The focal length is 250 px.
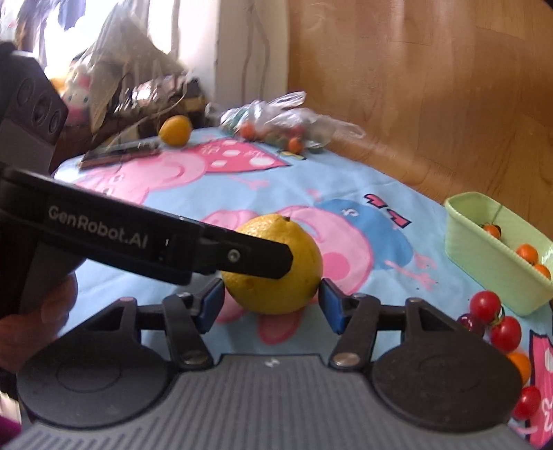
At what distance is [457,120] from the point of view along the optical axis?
324mm

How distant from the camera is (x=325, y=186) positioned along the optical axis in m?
0.356

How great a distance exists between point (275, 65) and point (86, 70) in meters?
0.594

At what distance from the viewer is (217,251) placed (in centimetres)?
11.1

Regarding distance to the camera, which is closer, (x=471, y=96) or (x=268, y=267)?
(x=268, y=267)

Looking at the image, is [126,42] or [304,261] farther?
[126,42]

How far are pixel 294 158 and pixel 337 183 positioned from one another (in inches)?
4.78

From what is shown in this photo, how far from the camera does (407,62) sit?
0.359 metres

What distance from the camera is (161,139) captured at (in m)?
0.472

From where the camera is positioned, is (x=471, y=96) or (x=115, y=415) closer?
(x=115, y=415)

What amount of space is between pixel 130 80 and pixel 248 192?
63.7cm

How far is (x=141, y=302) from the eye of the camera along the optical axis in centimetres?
16.9

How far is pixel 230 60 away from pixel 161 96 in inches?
10.10

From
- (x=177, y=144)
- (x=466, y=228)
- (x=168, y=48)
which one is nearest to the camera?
(x=466, y=228)

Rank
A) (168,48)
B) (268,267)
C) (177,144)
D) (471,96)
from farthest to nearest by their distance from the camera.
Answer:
(168,48) → (177,144) → (471,96) → (268,267)

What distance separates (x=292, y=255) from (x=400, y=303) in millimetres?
116

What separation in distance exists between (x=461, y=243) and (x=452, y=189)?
22.1 cm

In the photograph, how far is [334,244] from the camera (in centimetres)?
23.9

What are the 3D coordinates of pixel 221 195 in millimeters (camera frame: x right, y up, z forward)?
(-59, 32, 310)

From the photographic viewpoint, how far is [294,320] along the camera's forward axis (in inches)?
6.47

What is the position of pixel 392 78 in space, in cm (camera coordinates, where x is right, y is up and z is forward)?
(23.8, 27.9, 40.2)

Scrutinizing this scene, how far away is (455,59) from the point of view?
0.903ft

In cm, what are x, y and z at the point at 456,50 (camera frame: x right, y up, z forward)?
(30.7, 28.1, 26.5)
